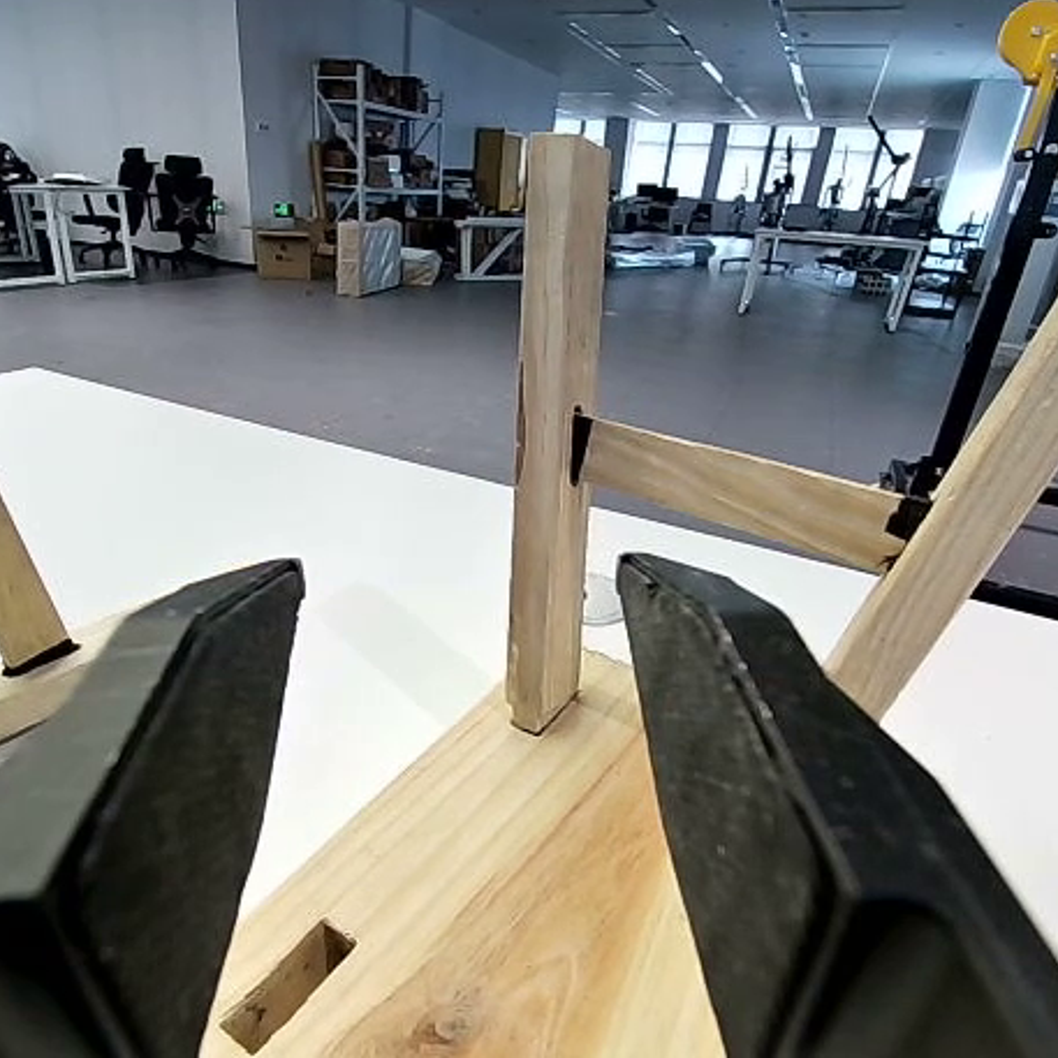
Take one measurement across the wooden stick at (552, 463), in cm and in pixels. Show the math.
Physical span ≈ 20.9 cm
Edge pixels: (538, 732), (570, 138)
Span in pixels = sqrt((570 - 538)^2 + (732 - 138)^2) = 595 px
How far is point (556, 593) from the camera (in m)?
0.267
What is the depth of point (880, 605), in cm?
19.4
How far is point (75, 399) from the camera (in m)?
0.744
